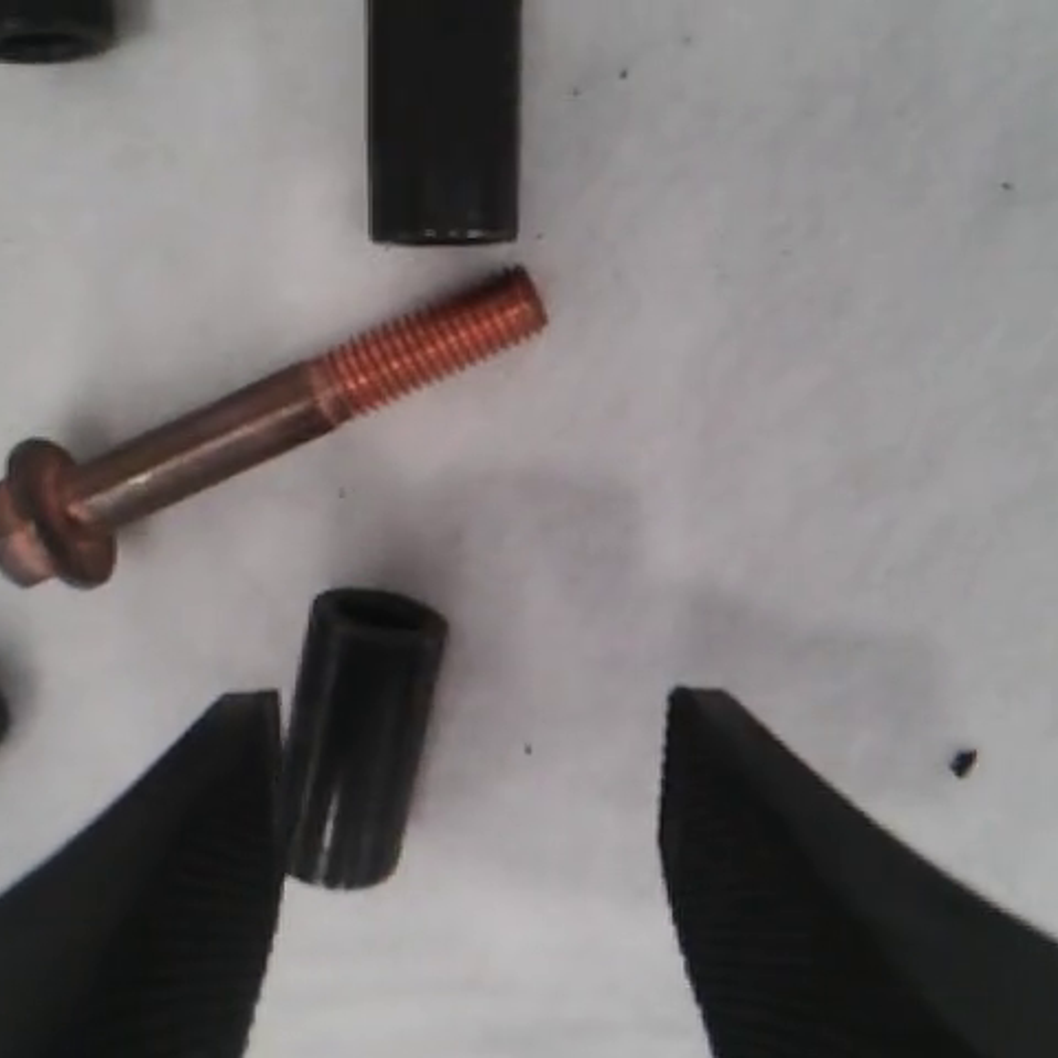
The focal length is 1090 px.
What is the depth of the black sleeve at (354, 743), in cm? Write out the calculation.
Physical span ≈ 3.7 cm
Edge pixels: (326, 887), (385, 591)
Apparent span = sqrt((385 - 326)^2 + (887 - 591)^2) = 302 px
Distance = focal length * physical span / apparent span = 1090 * 3.7 / 302 = 13.4 cm
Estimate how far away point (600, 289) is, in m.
0.132
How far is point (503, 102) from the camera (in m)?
0.117
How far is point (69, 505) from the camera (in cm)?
13.2
